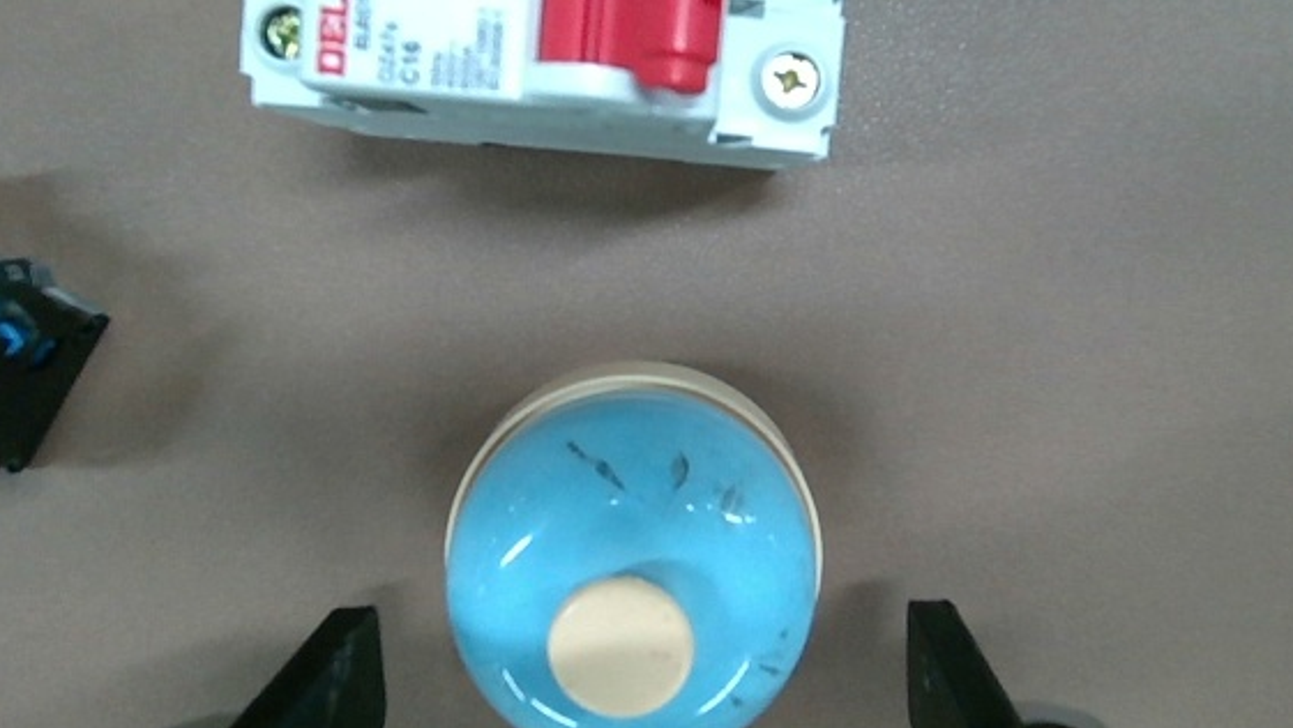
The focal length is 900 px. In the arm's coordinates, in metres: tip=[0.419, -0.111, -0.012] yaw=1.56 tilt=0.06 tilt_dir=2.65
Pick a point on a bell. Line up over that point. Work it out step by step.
Bell: at (630, 604)
Spot straight below the gripper: (644, 620)
Offset right in the image ≈ 0.000 m
Offset up in the image ≈ 0.020 m
Image right, in the arm's axes = (cos(yaw), sin(yaw)) = (cos(1.56), sin(1.56)) = (0.011, 1.000)
Image up, in the arm's axes = (-sin(yaw), cos(yaw)) = (-1.000, 0.011)
Move = offset right × image right + offset up × image up = 0.000 × (0.011, 1.000) + 0.020 × (-1.000, 0.011) = (-0.020, 0.000) m
New position = tip + move = (0.419, -0.111) + (-0.020, 0.000) = (0.399, -0.111) m
Length of the move = √((-0.020)² + 0.000²) = 0.02000 m
Lined up before moving (within 0.02 m)? 0.02000 ≥ 0.02, so no
